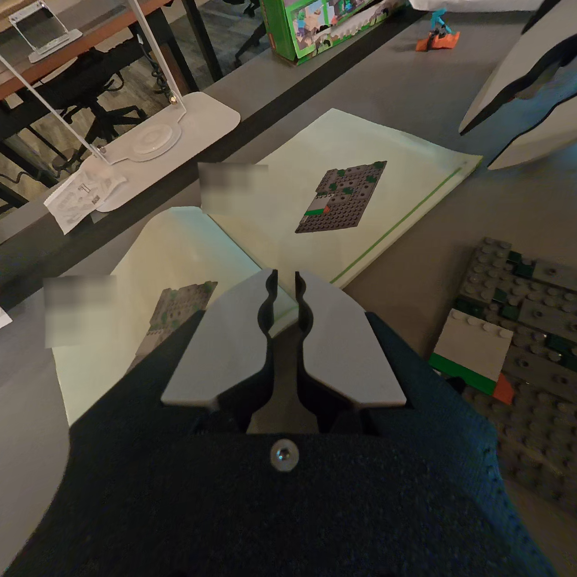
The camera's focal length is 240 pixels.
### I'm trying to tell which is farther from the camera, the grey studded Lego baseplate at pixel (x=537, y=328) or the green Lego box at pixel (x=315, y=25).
green Lego box

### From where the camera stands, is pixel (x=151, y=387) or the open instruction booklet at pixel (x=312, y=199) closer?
pixel (x=151, y=387)

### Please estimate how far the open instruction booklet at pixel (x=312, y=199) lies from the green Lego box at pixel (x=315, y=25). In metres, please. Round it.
0.30

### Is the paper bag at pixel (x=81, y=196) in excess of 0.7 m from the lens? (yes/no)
no

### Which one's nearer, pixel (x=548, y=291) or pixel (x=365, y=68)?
pixel (x=548, y=291)

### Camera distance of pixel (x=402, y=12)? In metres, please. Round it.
0.36

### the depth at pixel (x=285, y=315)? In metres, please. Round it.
0.16

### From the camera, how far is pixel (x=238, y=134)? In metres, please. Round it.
0.32

